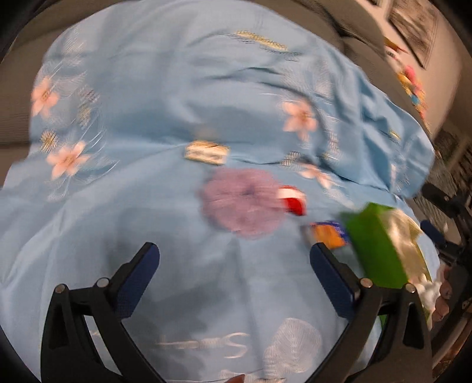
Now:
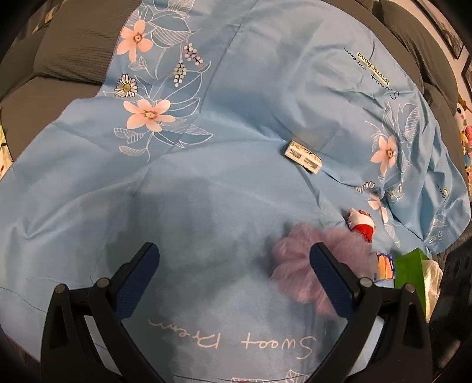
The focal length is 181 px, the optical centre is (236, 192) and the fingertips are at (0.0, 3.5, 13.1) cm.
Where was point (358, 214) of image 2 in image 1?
[278, 190]
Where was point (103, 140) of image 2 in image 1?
[35, 196]
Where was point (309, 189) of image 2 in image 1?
[218, 183]
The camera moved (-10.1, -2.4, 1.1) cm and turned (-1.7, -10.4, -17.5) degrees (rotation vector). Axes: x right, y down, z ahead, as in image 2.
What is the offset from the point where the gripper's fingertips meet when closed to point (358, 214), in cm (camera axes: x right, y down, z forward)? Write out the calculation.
Match in image 1: (278, 190)
Lens distortion: too large to triangulate
Estimated depth ≈ 26.6 cm
Right of the camera ≈ 21.6 cm
Down from the camera ≈ 3.9 cm
Offset = (right, down, depth) - fingertips = (21.6, 3.9, 26.6) - (0.0, 3.5, 13.1) = (21.6, 0.4, 13.5) cm
Between the fingers? no
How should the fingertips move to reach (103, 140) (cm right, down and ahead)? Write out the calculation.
Match in image 1: (35, 196)
Lens distortion: too large to triangulate
Estimated depth ≈ 21.9 cm
Right of the camera ≈ -20.9 cm
Down from the camera ≈ -8.3 cm
Offset = (right, down, depth) - fingertips = (-20.9, -8.3, 21.9) - (0.0, 3.5, 13.1) = (-20.9, -11.8, 8.8) cm
Between the fingers? no
